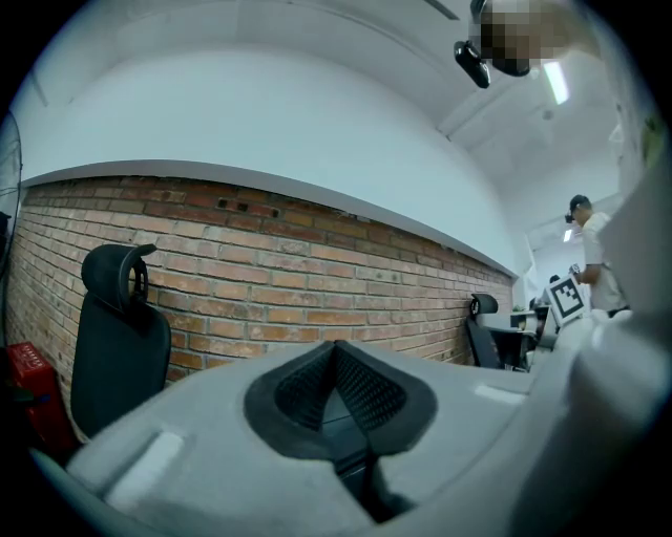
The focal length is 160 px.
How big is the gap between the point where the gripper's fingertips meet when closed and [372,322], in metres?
0.52

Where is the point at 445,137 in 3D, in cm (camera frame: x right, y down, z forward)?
(118.5, -139.1, 122.1)

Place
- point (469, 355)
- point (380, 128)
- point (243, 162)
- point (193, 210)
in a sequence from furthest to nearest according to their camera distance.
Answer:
point (469, 355) > point (380, 128) > point (193, 210) > point (243, 162)

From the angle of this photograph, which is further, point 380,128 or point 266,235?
point 380,128

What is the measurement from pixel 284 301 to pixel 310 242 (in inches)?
8.79

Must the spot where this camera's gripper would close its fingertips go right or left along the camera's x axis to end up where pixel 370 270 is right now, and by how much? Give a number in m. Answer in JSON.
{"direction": "right", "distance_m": 0.131}

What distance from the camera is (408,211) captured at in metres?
0.60

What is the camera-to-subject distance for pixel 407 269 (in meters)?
0.72

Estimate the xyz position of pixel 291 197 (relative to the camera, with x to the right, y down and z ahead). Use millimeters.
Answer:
(-169, -262, 564)

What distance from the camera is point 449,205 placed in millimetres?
786

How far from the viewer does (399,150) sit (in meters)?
0.70

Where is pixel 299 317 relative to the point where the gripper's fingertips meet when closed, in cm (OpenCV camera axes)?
(-12.5, 11.2, 38.3)

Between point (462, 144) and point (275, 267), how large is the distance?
2.66 metres

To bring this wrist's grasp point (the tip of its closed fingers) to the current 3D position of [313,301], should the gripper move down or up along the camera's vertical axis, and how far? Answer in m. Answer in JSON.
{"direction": "down", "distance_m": 0.065}

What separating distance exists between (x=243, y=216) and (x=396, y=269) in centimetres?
65.1

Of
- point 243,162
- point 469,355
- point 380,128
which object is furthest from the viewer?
point 469,355

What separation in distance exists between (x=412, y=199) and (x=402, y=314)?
1.668 feet

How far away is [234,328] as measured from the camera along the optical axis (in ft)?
1.34

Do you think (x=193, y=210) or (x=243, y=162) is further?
(x=193, y=210)

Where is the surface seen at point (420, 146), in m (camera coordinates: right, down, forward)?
(0.571, -0.813, 0.843)

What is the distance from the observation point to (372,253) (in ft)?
2.14

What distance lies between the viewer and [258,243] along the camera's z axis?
0.49m

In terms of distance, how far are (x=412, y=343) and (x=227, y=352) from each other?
72.9 centimetres

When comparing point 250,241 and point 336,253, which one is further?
point 336,253

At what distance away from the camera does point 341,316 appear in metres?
0.55

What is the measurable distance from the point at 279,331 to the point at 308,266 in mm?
233

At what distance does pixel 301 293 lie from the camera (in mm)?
512
